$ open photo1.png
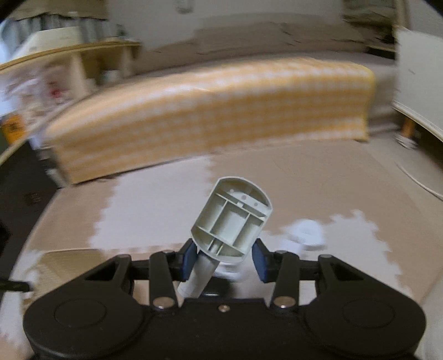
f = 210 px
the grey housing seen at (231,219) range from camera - 5.3 inches.
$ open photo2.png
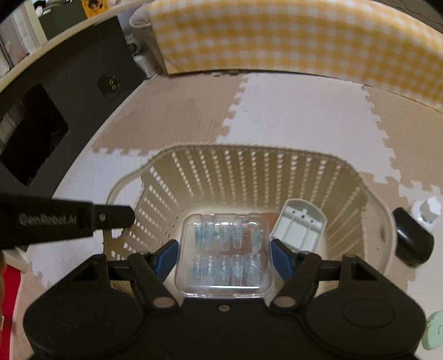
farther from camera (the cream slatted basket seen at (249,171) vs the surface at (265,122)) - The surface at (265,122).
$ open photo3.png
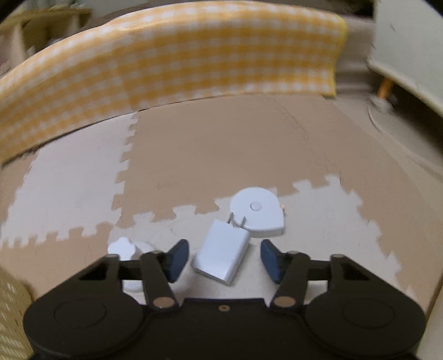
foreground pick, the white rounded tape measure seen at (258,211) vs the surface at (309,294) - The surface at (309,294).
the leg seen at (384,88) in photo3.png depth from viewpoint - 15.7 inches.
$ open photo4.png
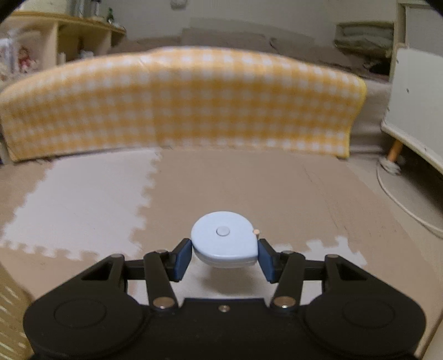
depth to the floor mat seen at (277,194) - 13.0 inches.
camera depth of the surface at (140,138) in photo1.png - 19.9 inches.
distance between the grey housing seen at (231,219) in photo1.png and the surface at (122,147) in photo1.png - 19.9 inches.
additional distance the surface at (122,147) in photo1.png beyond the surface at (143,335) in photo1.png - 18.9 inches.
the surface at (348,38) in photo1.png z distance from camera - 44.2 inches.
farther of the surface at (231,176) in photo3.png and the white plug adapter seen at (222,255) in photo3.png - The surface at (231,176) in photo3.png.
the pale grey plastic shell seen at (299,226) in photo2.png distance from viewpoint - 7.6 inches.
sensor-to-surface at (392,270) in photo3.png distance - 6.0 inches.
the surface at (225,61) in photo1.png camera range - 45.9 inches.
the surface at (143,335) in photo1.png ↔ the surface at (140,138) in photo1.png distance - 21.2 inches.
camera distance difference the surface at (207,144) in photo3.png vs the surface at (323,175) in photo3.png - 2.1 inches.
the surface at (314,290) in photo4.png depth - 7.4 inches.
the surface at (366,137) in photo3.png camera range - 12.2 inches.
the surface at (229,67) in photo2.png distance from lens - 17.5 inches.
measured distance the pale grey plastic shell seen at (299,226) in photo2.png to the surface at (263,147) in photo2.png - 3.5 inches.
